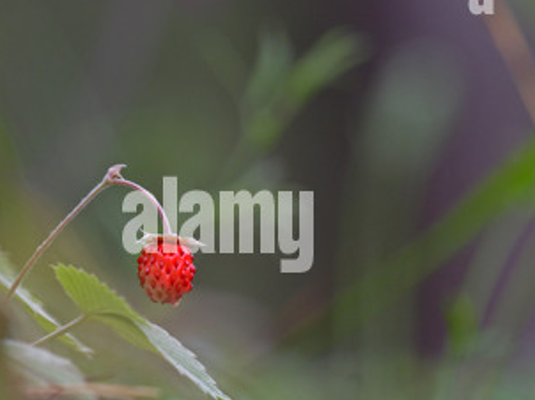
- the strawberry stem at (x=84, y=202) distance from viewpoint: 23.4 cm.
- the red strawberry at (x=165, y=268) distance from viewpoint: 25.8 cm.
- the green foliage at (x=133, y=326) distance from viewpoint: 24.4 cm.
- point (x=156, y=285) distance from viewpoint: 25.8 cm.
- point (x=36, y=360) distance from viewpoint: 25.5 cm.
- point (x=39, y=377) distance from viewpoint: 25.9 cm.
